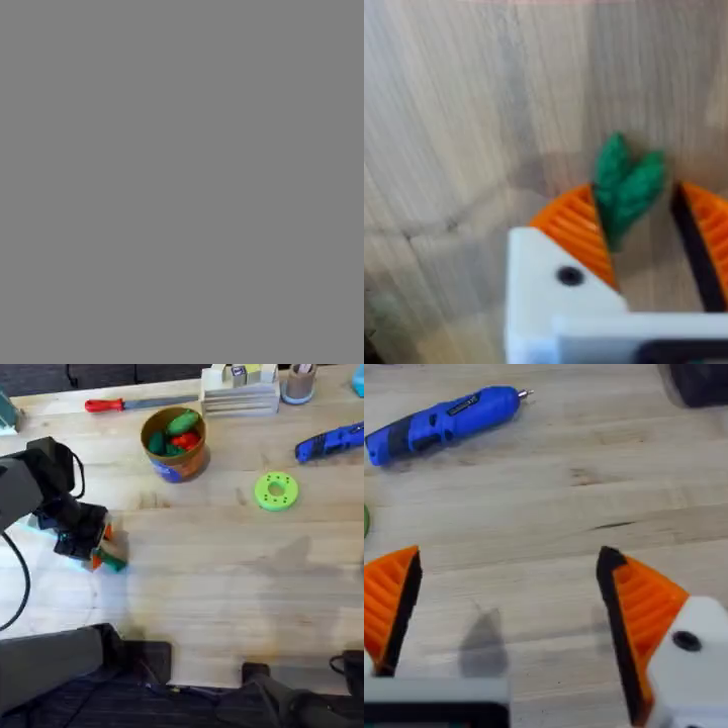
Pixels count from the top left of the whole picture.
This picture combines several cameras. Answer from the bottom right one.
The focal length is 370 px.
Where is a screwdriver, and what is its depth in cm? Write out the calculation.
Pixel: (442, 425)
Endpoints: (367, 450), (527, 395)
Size in pixels = sqrt((527 - 367)^2 + (450 - 395)^2) = 169 px
Physical size ≈ 22.1 cm
Depth = focal length * physical size / size in pixels = 370 * 22.1 / 169 = 48.4 cm
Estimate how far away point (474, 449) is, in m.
0.48
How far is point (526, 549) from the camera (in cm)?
43.5
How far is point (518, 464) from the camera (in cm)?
47.7
